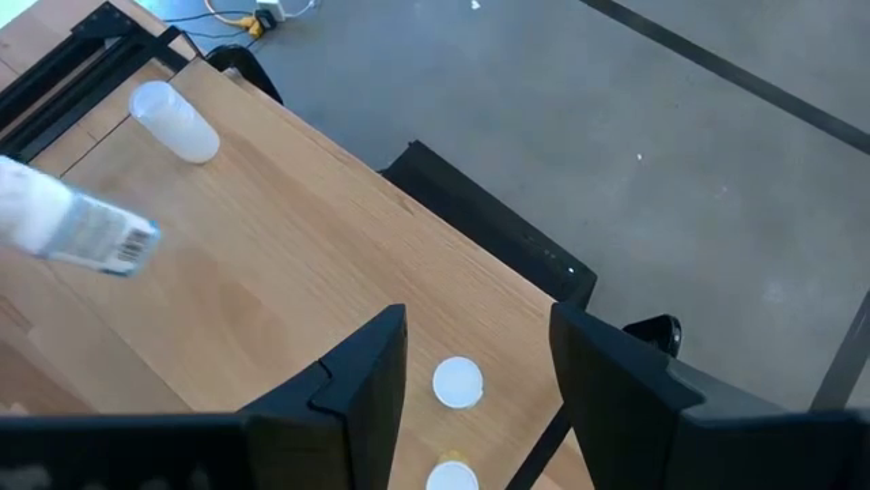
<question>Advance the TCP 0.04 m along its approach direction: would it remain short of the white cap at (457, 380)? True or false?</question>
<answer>true</answer>
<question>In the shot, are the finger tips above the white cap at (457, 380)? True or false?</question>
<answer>True.</answer>
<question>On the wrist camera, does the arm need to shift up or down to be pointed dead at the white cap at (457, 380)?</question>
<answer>Move the hand down.</answer>
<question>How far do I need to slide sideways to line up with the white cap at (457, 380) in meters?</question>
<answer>Roughly 0.004 m to the left.</answer>
